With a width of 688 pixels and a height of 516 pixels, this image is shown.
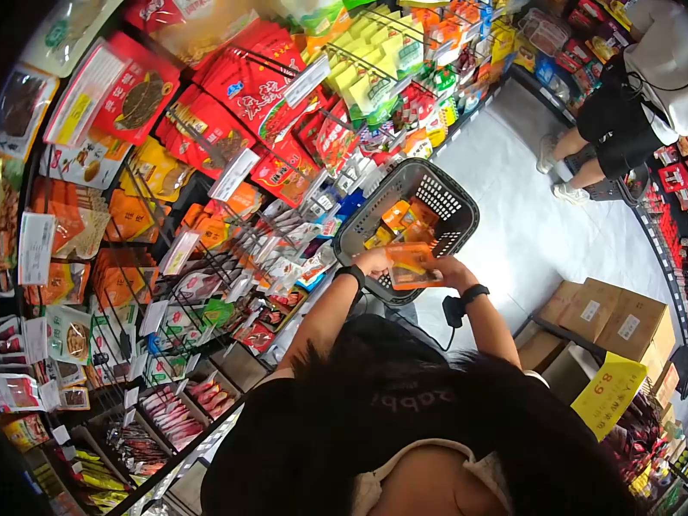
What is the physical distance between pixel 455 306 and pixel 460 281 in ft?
0.194

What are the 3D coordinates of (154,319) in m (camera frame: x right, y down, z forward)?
(-0.336, 0.104, 0.369)

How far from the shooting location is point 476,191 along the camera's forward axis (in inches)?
50.47

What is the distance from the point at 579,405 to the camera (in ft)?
1.617

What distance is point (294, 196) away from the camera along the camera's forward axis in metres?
0.758

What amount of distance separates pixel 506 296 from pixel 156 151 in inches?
62.68

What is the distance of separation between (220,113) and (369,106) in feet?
1.212

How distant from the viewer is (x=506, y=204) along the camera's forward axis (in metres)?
1.250

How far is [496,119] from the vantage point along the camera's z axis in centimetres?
127.5

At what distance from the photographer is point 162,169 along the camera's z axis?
0.455 meters

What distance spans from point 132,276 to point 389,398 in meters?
0.647

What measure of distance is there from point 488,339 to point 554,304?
112.6cm

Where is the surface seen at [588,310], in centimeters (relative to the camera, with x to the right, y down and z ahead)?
(108.0, 23.3, 77.9)

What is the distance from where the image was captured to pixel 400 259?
0.647 metres

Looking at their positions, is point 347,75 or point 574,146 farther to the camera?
point 574,146

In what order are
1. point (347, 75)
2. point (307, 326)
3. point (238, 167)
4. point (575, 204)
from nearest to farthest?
point (238, 167) → point (307, 326) → point (347, 75) → point (575, 204)

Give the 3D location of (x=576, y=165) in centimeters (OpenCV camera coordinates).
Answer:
(134.5, -56.1, 102.7)

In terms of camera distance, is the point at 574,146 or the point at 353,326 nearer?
the point at 353,326

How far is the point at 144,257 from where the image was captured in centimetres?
59.2

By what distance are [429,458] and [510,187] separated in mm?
1507

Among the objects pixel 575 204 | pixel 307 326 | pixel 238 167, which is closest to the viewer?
pixel 238 167

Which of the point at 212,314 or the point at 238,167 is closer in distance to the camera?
the point at 238,167

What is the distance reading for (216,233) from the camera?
2.440ft
